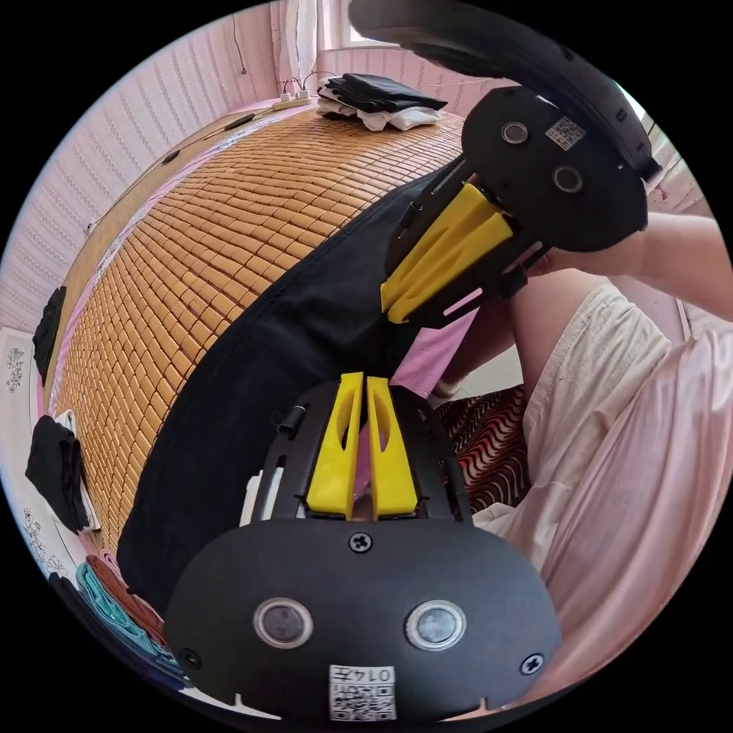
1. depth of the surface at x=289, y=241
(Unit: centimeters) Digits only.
25.6
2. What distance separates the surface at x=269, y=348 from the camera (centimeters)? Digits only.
20.7
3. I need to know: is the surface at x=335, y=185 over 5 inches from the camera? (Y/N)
Y
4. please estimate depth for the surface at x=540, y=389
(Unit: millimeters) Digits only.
201
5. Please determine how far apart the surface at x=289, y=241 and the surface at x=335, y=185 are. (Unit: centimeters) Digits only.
15.0
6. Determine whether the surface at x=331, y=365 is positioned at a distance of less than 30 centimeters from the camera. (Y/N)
Y
